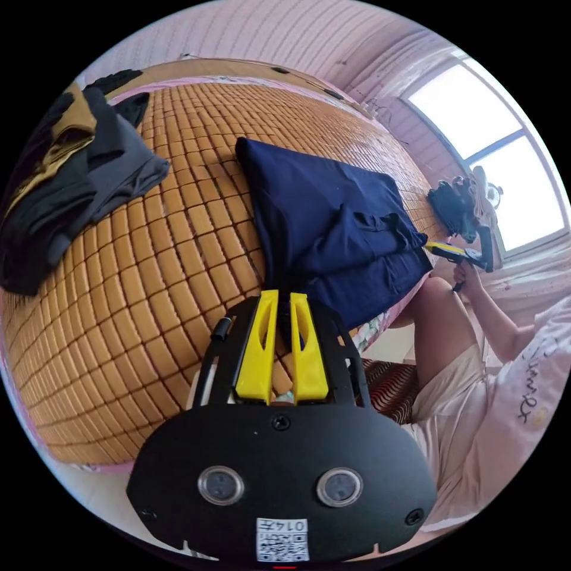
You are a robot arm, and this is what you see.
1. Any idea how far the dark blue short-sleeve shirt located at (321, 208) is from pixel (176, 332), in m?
0.26 metres or so.
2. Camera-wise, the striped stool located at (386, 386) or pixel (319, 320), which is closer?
It's pixel (319, 320).
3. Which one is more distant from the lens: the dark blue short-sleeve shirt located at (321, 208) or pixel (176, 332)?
I think the dark blue short-sleeve shirt located at (321, 208).
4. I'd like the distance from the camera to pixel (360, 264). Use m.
Pixel (360, 264) sits about 0.26 metres away.
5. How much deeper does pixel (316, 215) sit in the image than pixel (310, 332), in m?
by 0.15 metres
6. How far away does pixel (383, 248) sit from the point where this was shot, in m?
Approximately 0.29 metres.
